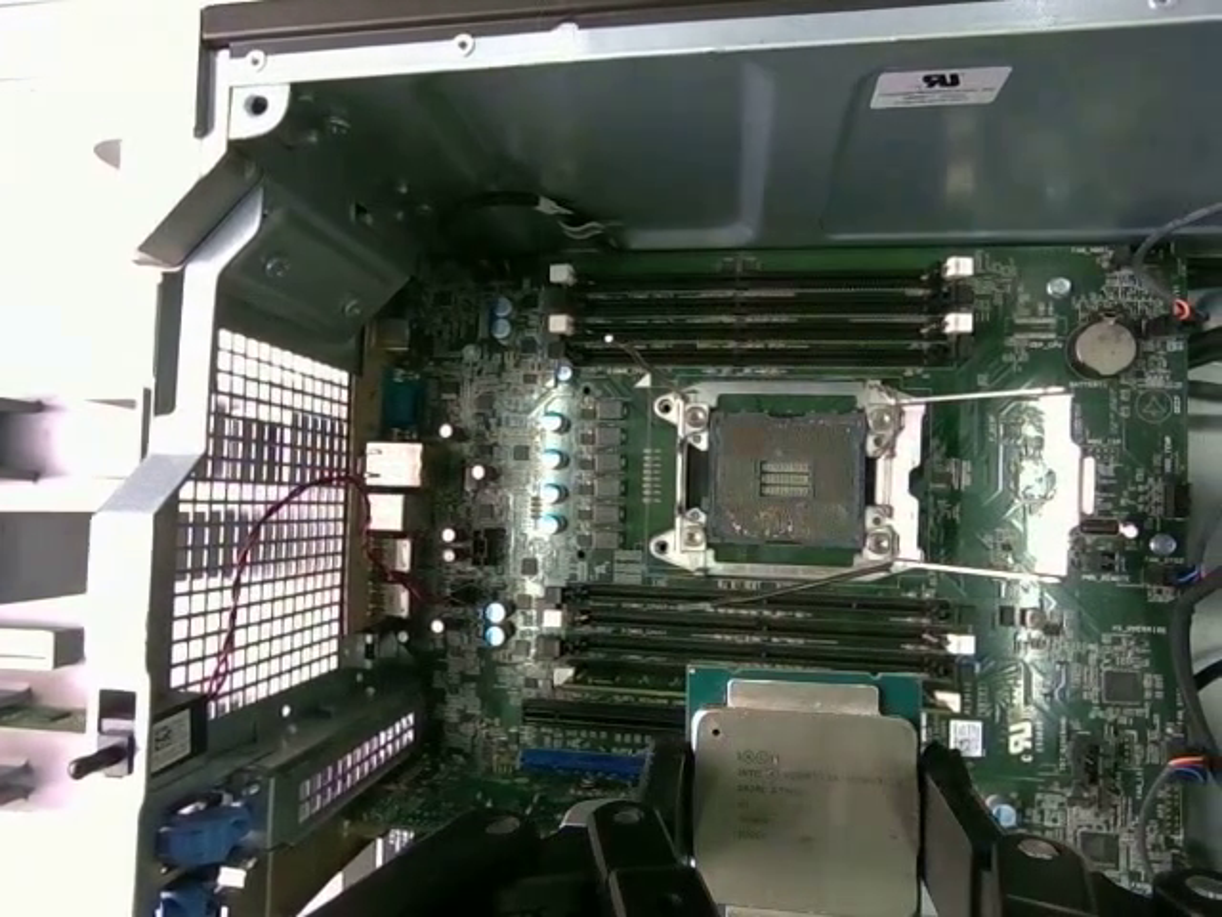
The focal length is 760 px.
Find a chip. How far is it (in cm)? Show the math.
Location: (787, 472)
Endpoints: (713, 478), (864, 481)
Apparent size = √((864 − 713)² + (481 − 478)²) = 151 px
Actual size ≈ 4.7 cm
Depth = focal length × actual size ÷ apparent size = 760 × 4.7 ÷ 151 = 23.7 cm
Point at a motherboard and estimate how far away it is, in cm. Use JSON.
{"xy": [875, 463], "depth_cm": 23.7}
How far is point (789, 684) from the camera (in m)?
0.153
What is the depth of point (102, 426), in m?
0.296
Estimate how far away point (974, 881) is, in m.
0.109
